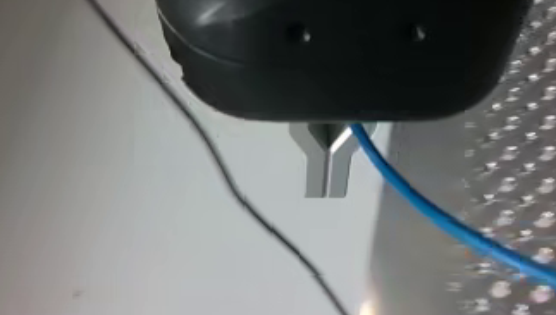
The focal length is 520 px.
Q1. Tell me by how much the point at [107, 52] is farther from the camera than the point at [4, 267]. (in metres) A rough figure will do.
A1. 0.2

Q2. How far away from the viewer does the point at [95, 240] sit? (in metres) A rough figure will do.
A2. 1.3

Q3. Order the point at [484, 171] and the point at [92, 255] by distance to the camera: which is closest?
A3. point at [484, 171]

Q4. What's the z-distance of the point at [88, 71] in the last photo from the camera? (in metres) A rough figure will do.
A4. 1.6

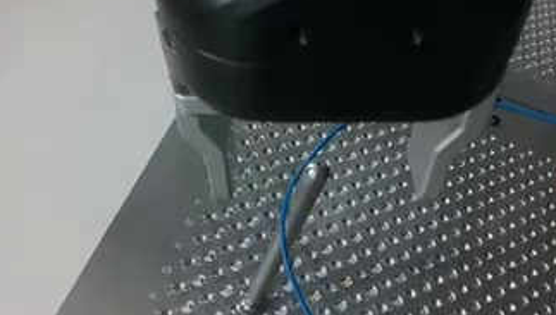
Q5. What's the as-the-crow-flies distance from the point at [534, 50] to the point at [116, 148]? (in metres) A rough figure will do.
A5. 0.5

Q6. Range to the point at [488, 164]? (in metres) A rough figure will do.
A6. 0.5

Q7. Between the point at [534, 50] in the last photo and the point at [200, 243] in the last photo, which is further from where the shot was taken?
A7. point at [534, 50] in the last photo

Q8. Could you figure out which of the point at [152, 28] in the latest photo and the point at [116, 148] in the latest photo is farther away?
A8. point at [152, 28] in the latest photo

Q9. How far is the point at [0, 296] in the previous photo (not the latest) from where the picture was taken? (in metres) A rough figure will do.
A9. 1.4

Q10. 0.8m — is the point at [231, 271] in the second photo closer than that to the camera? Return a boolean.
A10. true

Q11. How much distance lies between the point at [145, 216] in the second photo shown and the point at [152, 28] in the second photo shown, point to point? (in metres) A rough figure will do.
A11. 0.2

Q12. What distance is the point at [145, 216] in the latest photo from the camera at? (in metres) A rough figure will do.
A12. 0.4

